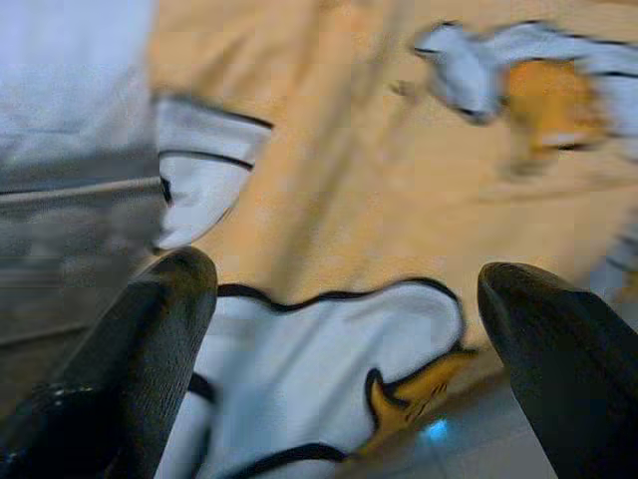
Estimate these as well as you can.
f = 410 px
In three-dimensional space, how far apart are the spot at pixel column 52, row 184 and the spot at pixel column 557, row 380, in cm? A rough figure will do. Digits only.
39
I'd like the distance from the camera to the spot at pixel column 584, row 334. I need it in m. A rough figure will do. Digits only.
0.07
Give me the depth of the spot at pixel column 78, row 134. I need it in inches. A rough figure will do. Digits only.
13
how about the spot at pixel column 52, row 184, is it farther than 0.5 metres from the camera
no
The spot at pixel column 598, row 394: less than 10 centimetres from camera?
yes
